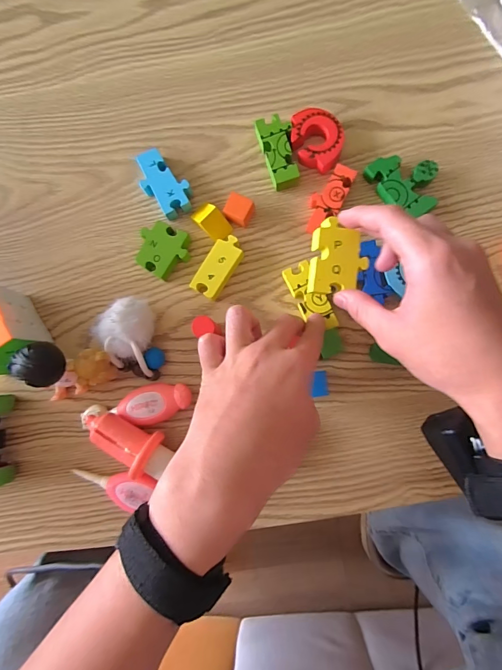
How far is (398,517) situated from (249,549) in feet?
1.05

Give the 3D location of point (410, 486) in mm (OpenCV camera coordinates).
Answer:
(135, 128, 320)

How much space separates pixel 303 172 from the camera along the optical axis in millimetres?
352

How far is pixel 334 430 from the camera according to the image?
0.33 m

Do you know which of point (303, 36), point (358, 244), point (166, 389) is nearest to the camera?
point (358, 244)

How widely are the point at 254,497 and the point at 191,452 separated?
0.04 metres

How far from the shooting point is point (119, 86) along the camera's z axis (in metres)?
0.37

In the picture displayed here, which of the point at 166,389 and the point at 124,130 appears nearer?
the point at 166,389

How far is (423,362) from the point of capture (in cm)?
21.8

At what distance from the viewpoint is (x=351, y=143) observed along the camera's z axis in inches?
13.69

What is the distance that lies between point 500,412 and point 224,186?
0.29m

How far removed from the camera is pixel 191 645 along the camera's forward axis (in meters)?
0.58

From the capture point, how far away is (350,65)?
35.7 cm

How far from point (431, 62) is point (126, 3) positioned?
12.01 inches

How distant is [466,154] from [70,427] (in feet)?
1.42

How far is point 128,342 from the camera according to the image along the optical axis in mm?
311

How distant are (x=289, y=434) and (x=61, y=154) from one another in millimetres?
341

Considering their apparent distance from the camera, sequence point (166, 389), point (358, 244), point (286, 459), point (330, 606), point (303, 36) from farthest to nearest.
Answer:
point (330, 606) → point (303, 36) → point (166, 389) → point (358, 244) → point (286, 459)

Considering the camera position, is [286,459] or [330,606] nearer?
[286,459]

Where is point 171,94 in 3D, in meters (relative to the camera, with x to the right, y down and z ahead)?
(-0.077, -0.233, 0.367)

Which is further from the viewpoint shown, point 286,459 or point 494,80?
point 494,80

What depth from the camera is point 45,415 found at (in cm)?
34.9

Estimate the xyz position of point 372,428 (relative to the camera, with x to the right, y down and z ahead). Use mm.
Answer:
(105, 81, 328)
